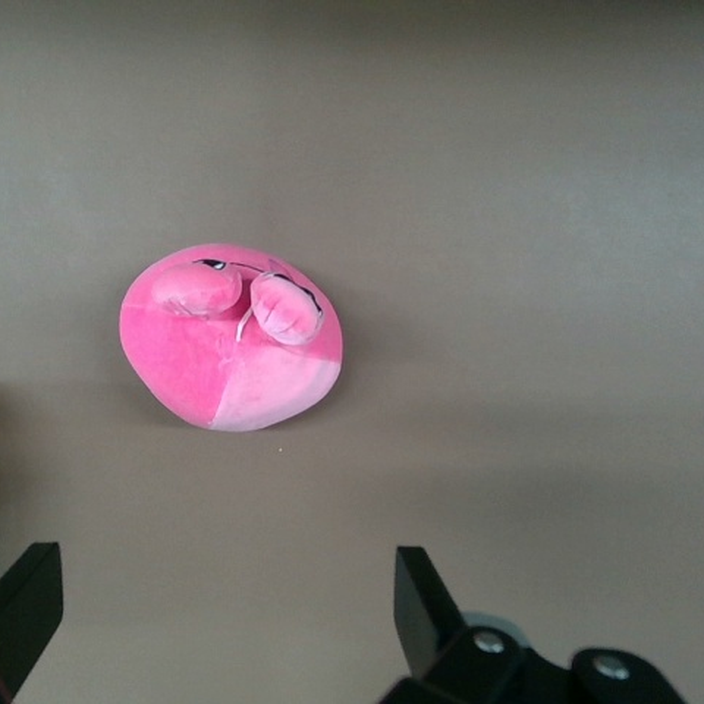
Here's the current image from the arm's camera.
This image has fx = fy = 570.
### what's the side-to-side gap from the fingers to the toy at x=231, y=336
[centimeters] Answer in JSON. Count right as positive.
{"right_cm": -1.6}

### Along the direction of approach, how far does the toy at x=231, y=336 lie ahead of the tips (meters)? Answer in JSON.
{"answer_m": 0.250}

